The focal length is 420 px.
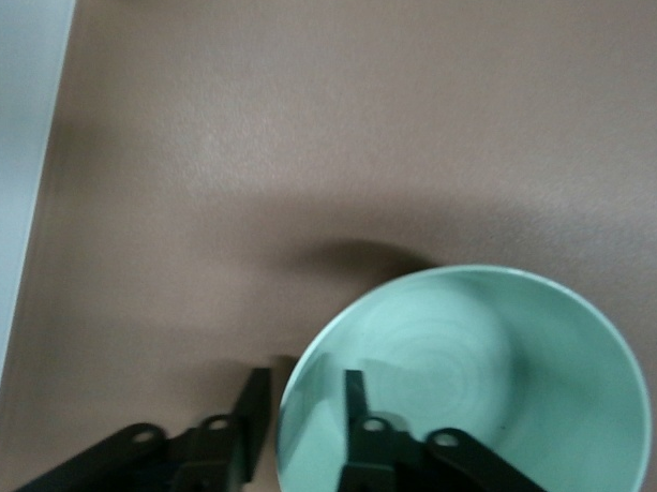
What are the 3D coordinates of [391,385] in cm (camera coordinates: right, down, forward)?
(2.7, 5.9, 17.3)

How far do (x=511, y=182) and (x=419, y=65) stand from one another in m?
0.058

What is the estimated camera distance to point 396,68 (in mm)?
159

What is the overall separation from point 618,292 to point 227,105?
17.7cm

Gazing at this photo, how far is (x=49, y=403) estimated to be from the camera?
6.84 inches

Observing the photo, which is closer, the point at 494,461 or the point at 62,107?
the point at 494,461

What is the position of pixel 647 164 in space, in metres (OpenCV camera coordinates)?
(0.128, -0.033, 0.164)

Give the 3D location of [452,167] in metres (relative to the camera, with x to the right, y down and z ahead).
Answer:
(0.049, -0.031, 0.164)

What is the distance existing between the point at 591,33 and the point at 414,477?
0.557 feet

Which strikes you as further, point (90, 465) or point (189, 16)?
point (189, 16)

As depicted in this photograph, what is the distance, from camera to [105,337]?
0.171 m

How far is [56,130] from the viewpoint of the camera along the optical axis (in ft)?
0.524

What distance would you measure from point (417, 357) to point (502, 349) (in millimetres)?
36

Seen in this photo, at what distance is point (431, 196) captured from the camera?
6.50 inches

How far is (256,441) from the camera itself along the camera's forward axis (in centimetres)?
13.5

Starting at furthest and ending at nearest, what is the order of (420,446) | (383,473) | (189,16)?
(189,16) → (420,446) → (383,473)

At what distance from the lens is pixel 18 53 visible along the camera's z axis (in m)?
0.156

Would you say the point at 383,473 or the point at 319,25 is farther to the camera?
the point at 319,25

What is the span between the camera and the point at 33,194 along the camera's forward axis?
16.2 cm

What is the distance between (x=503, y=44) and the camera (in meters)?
0.158

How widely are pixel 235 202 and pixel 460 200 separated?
3.52 inches

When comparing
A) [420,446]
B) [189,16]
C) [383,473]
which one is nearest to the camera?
[383,473]
